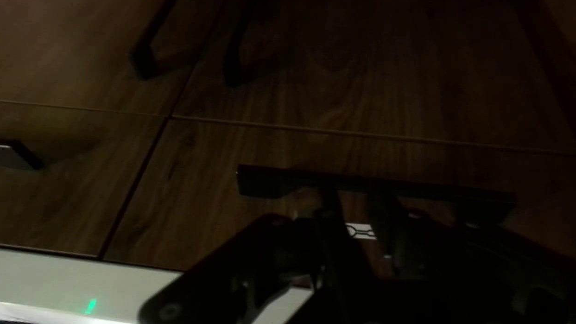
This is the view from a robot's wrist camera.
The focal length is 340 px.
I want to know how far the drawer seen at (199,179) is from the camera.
31.0 centimeters

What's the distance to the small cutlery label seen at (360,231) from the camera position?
27.4 centimeters

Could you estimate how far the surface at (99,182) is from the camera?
30.8 centimeters

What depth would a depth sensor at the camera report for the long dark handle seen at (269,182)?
28.3 centimeters

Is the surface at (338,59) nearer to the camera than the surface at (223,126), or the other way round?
The surface at (223,126)

